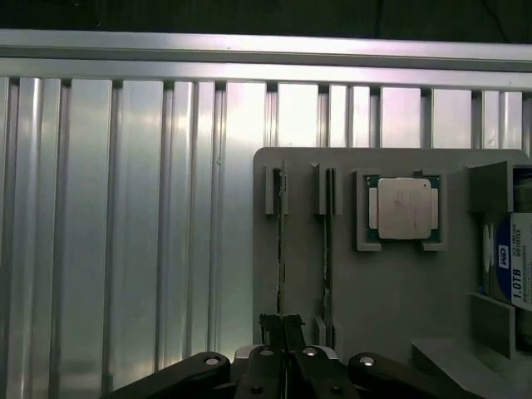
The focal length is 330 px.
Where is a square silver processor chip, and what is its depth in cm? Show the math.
Position in the image: (403, 199)
Edges: (405, 178), (405, 238)
Size in pixels = 238 - 178 = 60 px
Physical size ~ 4.3 cm
Distance = focal length * physical size / size in pixels = 330 * 4.3 / 60 = 23.6 cm
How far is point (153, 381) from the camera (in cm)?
8.9
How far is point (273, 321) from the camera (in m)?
0.144
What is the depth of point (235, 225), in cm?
24.7
